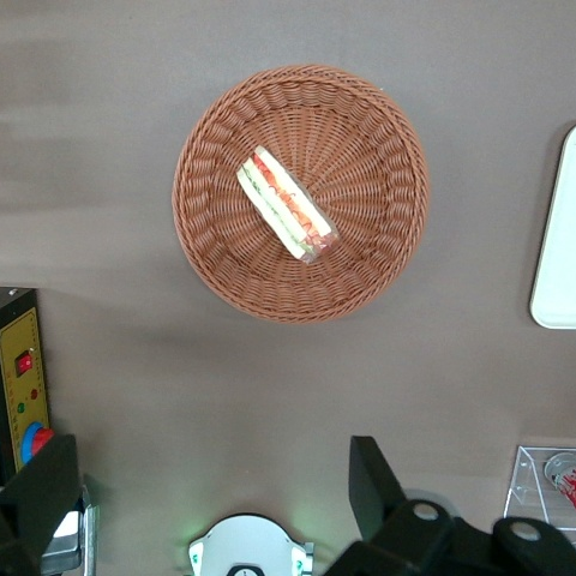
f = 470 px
Q: Which way along the left-right axis of the frame is the hand from the sandwich @ (283, 204)?
A: Left
Q: moving the gripper 0.6 metres forward: do the fingertips end up short of the basket @ (213, 240)? (Y/N)
A: N
Q: Looking through the camera, how would the basket @ (213, 240) have to move, left/right, up/down and forward/back, to end up at the sandwich @ (283, 204)?
A: Right: 0.083 metres / up: 0.028 metres / back: 0.090 metres
